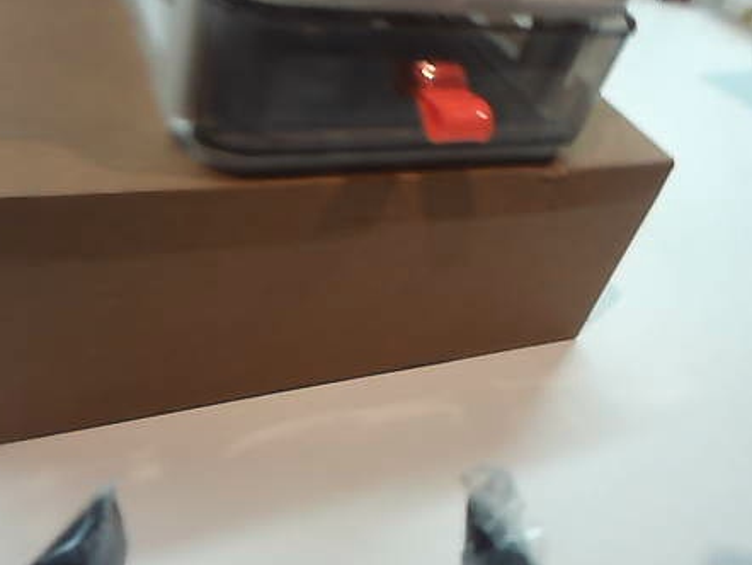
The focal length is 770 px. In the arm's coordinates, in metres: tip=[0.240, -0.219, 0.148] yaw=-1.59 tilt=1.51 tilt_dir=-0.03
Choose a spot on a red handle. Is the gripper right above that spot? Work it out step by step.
Red handle: at (450, 111)
Spot straight below the gripper: below the image
Offset right in the image ~ 0.032 m
Offset up in the image ~ 0.142 m
Image right, in the arm's axes = (cos(yaw), sin(yaw)) = (cos(-1.59), sin(-1.59)) = (-0.019, -1.000)
Image up, in the arm's axes = (-sin(yaw), cos(yaw)) = (1.000, -0.019)
Move = offset right * image right + offset up * image up = 0.032 * (-0.019, -1.000) + 0.142 * (1.000, -0.019) = (0.141, -0.035) m
Target = tip + move = (0.240, -0.219) + (0.141, -0.035) = (0.381, -0.254) m
Distance to move = sqrt(0.141**2 + (-0.035)**2) = 0.145 m
Lined up (within 0.02 m)? 0.145 >= 0.02, so no
